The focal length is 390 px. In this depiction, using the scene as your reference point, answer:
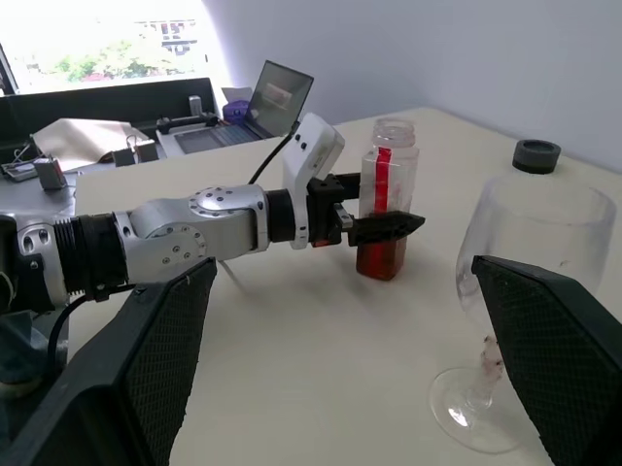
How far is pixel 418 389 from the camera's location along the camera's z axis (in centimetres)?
27.7

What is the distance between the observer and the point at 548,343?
0.072 metres

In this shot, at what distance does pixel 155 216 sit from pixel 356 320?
0.611ft

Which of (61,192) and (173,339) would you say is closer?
(173,339)

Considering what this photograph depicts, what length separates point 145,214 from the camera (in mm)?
284

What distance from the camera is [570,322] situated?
0.067 meters

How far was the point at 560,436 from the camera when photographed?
2.73 inches

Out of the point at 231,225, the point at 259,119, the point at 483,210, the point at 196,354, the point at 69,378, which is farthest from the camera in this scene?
the point at 259,119

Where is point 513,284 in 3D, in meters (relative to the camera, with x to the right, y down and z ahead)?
(0.046, 0.011, 0.085)

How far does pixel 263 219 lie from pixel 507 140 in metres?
0.553

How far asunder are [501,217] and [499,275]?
0.090 metres

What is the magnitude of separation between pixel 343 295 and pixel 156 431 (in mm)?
301

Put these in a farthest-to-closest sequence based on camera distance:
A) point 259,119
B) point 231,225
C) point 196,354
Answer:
point 259,119 > point 231,225 > point 196,354

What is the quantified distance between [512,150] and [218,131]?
667 mm

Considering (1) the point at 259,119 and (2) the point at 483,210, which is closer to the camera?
(2) the point at 483,210

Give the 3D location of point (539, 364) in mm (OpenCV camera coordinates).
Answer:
(46, 26, 75)

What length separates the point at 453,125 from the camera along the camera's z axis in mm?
739

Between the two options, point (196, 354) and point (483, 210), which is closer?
point (196, 354)

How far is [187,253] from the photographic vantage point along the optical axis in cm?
29.4

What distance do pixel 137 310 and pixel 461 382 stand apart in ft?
0.894

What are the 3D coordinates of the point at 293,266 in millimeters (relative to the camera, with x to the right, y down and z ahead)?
(-13, 33, 393)

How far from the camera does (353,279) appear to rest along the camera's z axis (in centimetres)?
37.8

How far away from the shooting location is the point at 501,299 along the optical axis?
0.300 ft
